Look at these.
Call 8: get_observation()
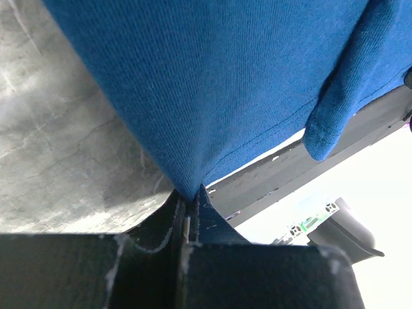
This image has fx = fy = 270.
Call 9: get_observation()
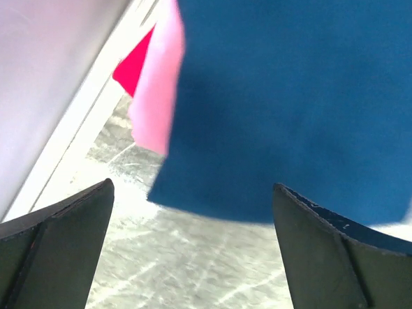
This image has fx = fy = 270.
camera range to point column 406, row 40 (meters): 0.20
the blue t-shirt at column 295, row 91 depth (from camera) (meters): 0.21
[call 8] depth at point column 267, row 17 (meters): 0.08
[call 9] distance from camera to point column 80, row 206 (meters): 0.11
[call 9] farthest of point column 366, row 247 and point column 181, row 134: point column 181, row 134
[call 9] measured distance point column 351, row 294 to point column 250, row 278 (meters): 0.29
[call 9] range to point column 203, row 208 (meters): 0.21
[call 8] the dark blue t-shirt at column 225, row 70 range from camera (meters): 0.09
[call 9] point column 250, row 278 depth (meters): 0.33
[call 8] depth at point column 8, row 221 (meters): 0.10
